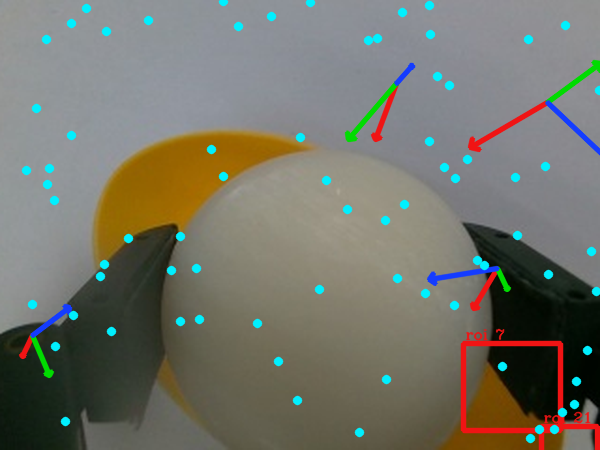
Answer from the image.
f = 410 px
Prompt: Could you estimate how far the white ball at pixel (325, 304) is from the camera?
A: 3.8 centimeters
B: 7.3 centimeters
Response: B

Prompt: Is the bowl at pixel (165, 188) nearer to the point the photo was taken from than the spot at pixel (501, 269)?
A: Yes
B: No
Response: B

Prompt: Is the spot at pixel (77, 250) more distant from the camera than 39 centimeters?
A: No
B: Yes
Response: A

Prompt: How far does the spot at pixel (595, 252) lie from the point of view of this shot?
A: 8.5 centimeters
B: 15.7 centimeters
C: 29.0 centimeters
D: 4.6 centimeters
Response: B

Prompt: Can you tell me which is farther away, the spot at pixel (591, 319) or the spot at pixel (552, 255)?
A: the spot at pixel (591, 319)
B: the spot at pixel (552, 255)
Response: B

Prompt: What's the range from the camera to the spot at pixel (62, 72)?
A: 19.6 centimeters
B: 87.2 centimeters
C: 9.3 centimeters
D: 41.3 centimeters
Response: A

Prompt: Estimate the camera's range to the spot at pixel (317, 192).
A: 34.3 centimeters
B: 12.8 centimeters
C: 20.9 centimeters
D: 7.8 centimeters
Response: D

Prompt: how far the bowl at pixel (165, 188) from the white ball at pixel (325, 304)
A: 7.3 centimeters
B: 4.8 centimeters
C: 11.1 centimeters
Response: A

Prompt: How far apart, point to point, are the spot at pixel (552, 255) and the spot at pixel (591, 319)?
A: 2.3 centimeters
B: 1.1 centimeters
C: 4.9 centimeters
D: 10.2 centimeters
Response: D

